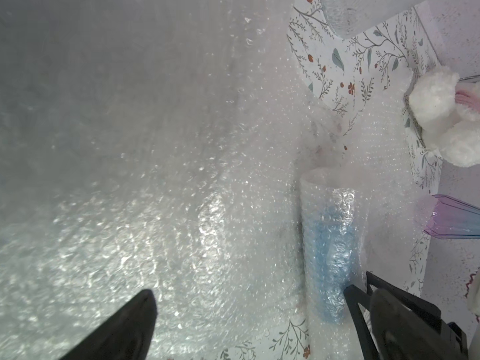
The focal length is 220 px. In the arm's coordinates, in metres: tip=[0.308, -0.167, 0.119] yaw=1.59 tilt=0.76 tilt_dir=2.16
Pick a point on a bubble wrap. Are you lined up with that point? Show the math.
Bubble wrap: at (333, 204)
Going straight down, the gripper lands at: (183, 232)
Error right in the picture ≈ 0.127 m
Error up in the picture ≈ 0.012 m
Picture right, in the arm's axes = (cos(yaw), sin(yaw)) = (cos(1.59), sin(1.59)) = (-0.019, 1.000)
Picture up, in the arm's axes = (-sin(yaw), cos(yaw)) = (-1.000, -0.019)
Move = error right · picture right + error up · picture up = 0.127 · (-0.019, 1.000) + 0.012 · (-1.000, -0.019) = (-0.014, 0.127) m
Target = tip + move = (0.308, -0.167) + (-0.014, 0.127) = (0.294, -0.040) m
Length of the move = √((-0.014)² + 0.127²) = 0.128 m
Lined up (within 0.02 m)? 0.128 ≥ 0.02, so no
